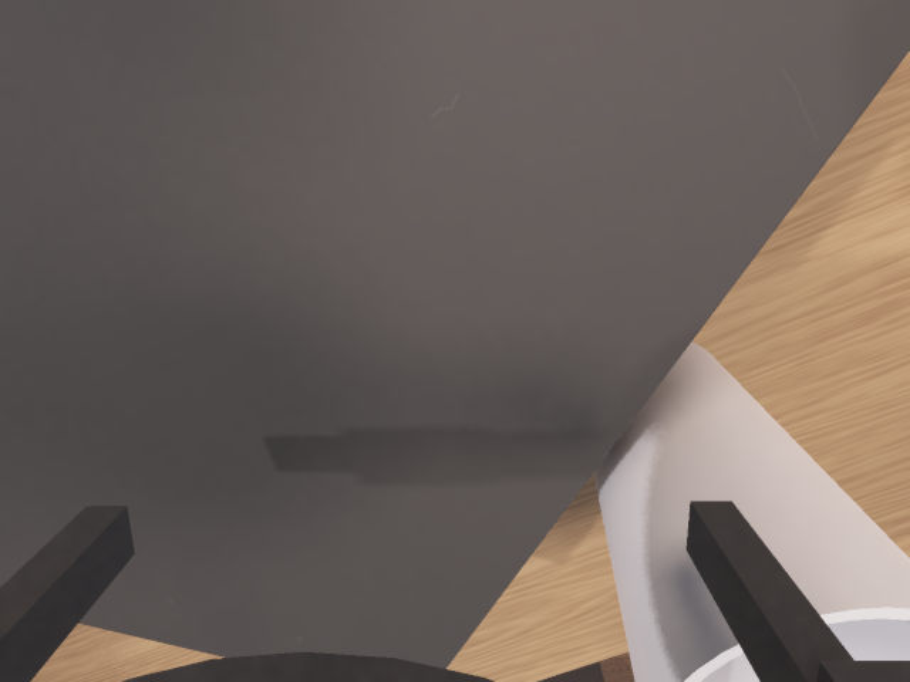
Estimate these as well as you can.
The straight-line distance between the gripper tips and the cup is 8 centimeters.
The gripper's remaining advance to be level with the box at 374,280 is 2 centimeters.
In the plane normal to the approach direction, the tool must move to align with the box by 1 centimeter to the left and 4 centimeters up.
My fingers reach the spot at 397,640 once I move 1 centimeter to the left, 6 centimeters down and 5 centimeters forward.
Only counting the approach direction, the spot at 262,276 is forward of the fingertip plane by 2 centimeters.
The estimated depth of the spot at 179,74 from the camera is 11 centimeters.
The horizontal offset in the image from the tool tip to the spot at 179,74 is 4 centimeters to the left.
